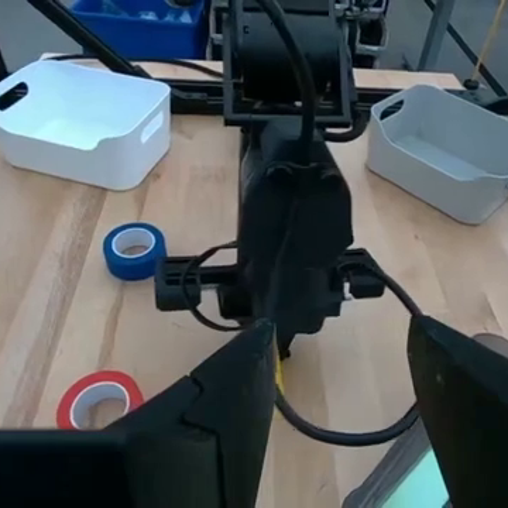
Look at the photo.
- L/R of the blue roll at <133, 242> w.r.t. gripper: left
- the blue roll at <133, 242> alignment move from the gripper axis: left by 18.2 cm and down by 9.7 cm
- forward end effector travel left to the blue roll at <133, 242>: 35.6 cm
